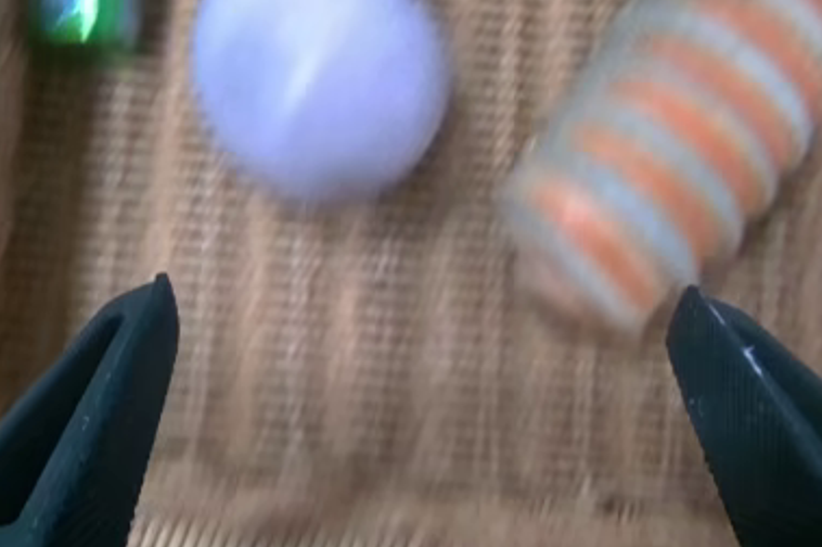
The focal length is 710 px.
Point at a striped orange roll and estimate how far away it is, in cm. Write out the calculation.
Position in the image: (701, 126)
Edge pixels: (605, 37), (796, 165)
Apparent size = sqrt((796 - 605)^2 + (165 - 37)^2) = 230 px
Actual size: about 6.4 cm
Depth = focal length * actual size / apparent size = 710 * 6.4 / 230 = 19.8 cm
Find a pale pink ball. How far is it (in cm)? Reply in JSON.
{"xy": [317, 68], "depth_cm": 17.3}
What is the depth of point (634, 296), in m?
0.191
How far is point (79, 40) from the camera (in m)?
0.196
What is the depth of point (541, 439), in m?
0.216
